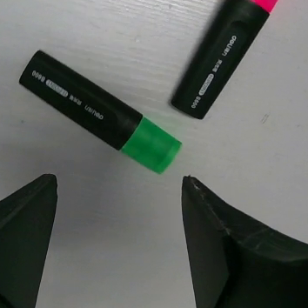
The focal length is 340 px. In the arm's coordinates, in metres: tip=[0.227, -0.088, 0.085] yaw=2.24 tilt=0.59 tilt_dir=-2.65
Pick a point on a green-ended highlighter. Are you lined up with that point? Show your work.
Green-ended highlighter: pixel (94, 112)
Where the gripper would land: (109, 141)
Gap right in the picture ≈ -0.009 m
Gap up in the picture ≈ 0.018 m
Picture right, in the arm's axes = (cos(yaw), sin(yaw)) = (cos(2.24), sin(2.24)) = (-0.620, 0.784)
Picture up, in the arm's axes = (-sin(yaw), cos(yaw)) = (-0.784, -0.620)
Move = gap right * picture right + gap up * picture up = -0.009 * (-0.620, 0.784) + 0.018 * (-0.784, -0.620) = (-0.009, -0.018) m
Goal = tip + move = (0.227, -0.088) + (-0.009, -0.018) = (0.218, -0.106) m
Distance to move = sqrt((-0.009)^2 + (-0.018)^2) = 0.02012 m
Lined up (within 0.02 m)? 0.02012 >= 0.02, so no
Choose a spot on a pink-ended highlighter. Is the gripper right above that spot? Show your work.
Pink-ended highlighter: pixel (232, 31)
Where the gripper would land: (109, 141)
Gap right in the picture ≈ 0.071 m
Gap up in the picture ≈ 0.065 m
Picture right, in the arm's axes = (cos(yaw), sin(yaw)) = (cos(2.24), sin(2.24)) = (-0.620, 0.784)
Picture up, in the arm's axes = (-sin(yaw), cos(yaw)) = (-0.784, -0.620)
Move = gap right * picture right + gap up * picture up = 0.071 * (-0.620, 0.784) + 0.065 * (-0.784, -0.620) = (-0.095, 0.015) m
Goal = tip + move = (0.227, -0.088) + (-0.095, 0.015) = (0.132, -0.073) m
Distance to move = sqrt((-0.095)^2 + 0.015^2) = 0.096 m
Lined up (within 0.02 m)? 0.096 >= 0.02, so no
